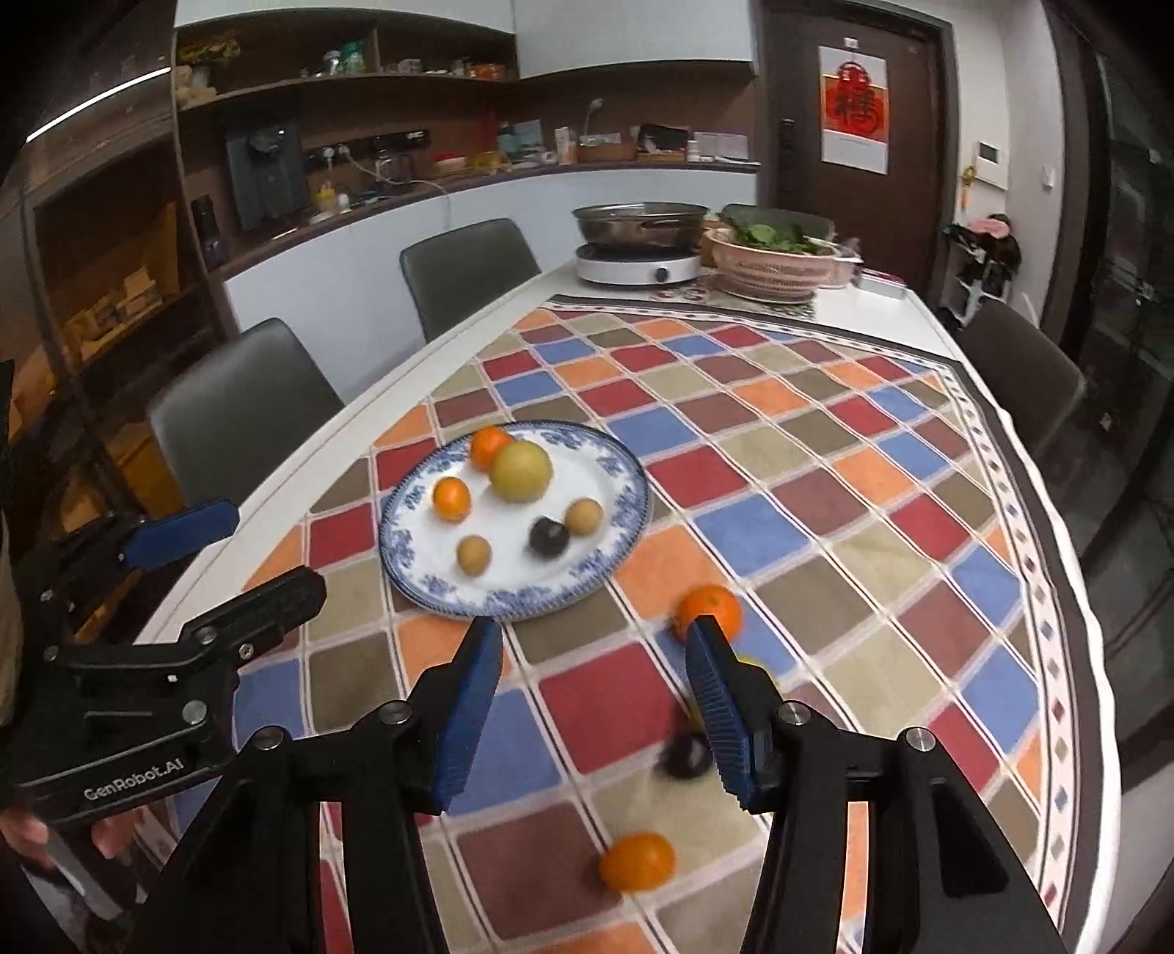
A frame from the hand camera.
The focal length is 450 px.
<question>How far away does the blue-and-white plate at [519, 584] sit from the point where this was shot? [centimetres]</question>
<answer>approx. 30.0 centimetres</answer>
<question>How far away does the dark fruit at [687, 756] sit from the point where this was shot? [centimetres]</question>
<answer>approx. 19.3 centimetres</answer>
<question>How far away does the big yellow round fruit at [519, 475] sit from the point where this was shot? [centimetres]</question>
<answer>approx. 33.9 centimetres</answer>
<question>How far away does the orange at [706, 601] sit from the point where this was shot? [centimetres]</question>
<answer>approx. 24.7 centimetres</answer>
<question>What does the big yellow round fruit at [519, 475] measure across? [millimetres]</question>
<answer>approx. 46 millimetres</answer>
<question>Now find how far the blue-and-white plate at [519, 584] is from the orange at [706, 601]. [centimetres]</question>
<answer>approx. 12.5 centimetres</answer>
